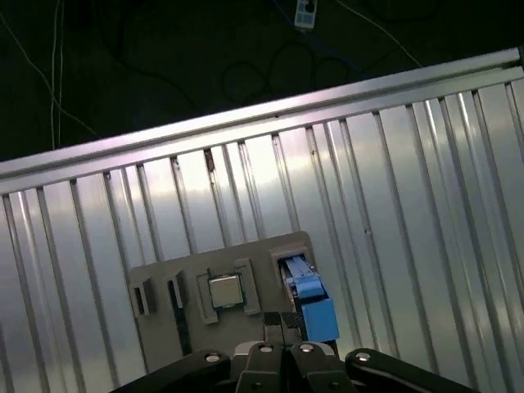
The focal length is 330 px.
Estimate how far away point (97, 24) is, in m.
1.22
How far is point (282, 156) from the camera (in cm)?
37.8
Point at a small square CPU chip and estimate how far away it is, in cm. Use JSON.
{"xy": [225, 291], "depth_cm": 34.9}
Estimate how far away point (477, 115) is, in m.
0.38
